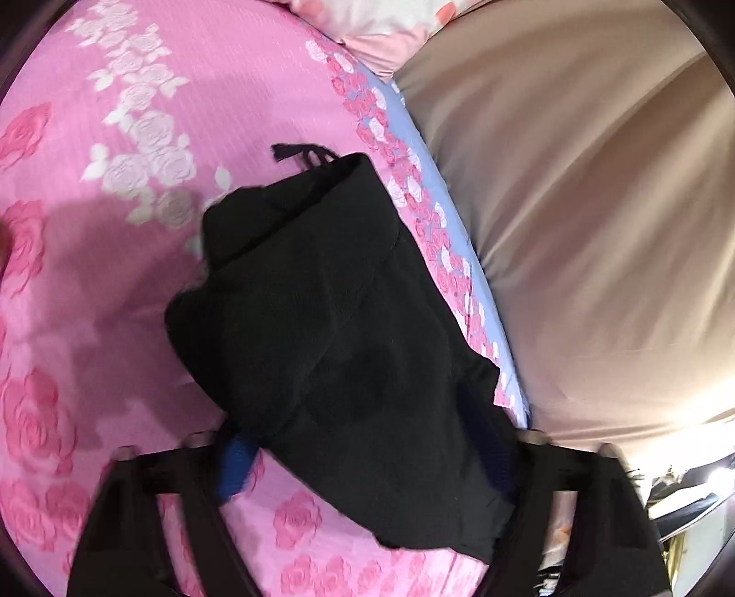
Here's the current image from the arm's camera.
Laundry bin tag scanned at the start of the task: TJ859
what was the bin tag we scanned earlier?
TJ859
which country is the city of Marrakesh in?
Marrakesh is in Morocco.
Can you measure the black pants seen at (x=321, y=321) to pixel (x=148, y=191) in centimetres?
10.6 centimetres
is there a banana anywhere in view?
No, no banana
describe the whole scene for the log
A dark folded garment with a drawstring lies on a pink sheet printed with roses, with the gripper jaws at the bottom of the frame. A large plain tan cushion or padded surface is on the right, and part of a light patterned pillow shows at the top. There is some bright clutter in the lower right corner.
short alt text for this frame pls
Black garment on pink floral bedding
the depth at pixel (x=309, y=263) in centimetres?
13.8 centimetres
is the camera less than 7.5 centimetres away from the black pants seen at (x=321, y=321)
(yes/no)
No
